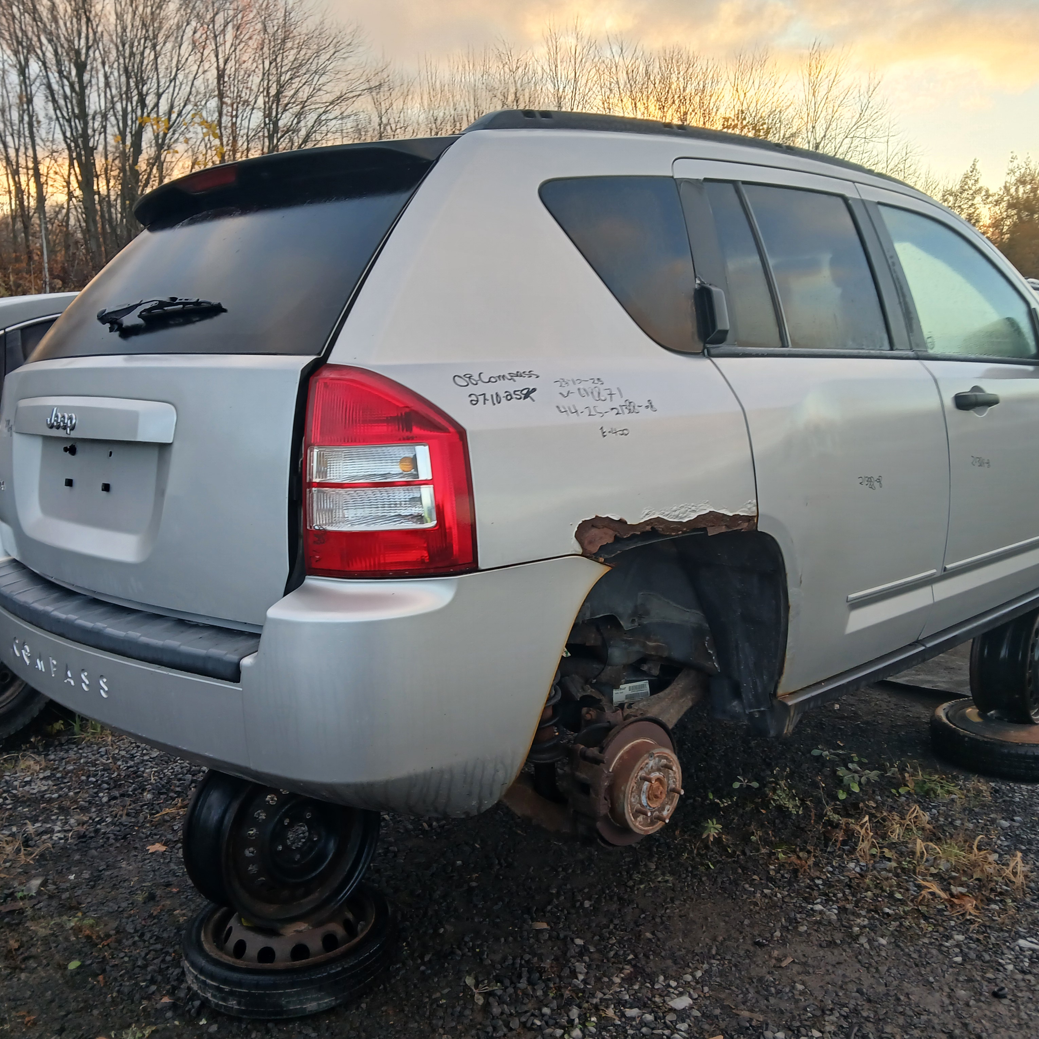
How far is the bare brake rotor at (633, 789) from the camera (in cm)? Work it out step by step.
Edge pixels: (612, 730), (649, 834)
Actual size: about 23.1 cm
Apparent size = sqrt((649 - 612)^2 + (834 - 730)^2) = 110 px
Focal length: about 1040 px
Depth = focal length * actual size / apparent size = 1040 * 23.1 / 110 = 218.4 cm
